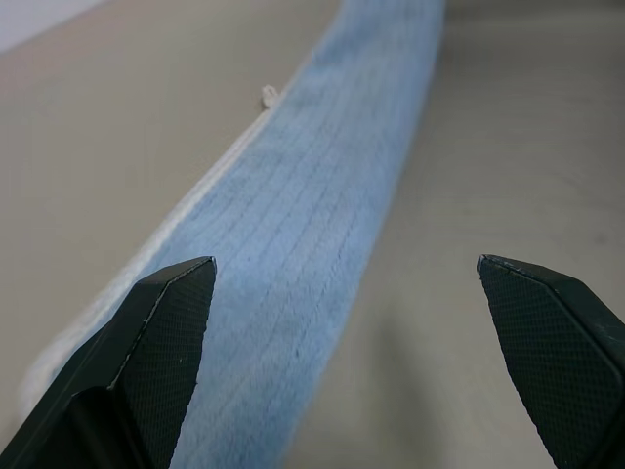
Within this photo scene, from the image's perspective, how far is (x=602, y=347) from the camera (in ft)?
0.20

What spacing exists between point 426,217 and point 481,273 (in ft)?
0.24

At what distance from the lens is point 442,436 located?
0.12 m

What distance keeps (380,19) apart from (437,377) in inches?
11.08

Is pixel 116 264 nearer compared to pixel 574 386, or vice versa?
pixel 574 386

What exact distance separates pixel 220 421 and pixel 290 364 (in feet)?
0.10

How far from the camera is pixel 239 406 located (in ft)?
0.42

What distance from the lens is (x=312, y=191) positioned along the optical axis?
0.19 m

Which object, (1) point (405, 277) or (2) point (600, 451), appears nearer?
(2) point (600, 451)

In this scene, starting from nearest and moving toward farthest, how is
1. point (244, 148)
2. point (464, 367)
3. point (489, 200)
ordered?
point (464, 367), point (489, 200), point (244, 148)

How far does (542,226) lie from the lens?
16.3 cm

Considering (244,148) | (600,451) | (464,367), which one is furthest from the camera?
(244,148)

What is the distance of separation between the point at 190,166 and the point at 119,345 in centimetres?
18.7

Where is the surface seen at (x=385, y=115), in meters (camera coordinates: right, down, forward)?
(0.043, -0.072, 0.230)

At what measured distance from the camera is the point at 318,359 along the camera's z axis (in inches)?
5.57

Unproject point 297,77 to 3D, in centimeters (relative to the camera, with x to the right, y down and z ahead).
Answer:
(-1.1, -11.6, 27.9)

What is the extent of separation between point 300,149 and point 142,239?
9.7 centimetres

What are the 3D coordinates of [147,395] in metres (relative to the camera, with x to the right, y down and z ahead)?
(-0.028, 0.027, 0.065)

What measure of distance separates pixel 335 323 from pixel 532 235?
91 millimetres

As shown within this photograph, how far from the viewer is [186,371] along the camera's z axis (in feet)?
0.27

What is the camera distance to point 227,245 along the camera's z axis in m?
0.17

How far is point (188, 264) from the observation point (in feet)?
0.31

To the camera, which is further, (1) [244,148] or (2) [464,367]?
(1) [244,148]
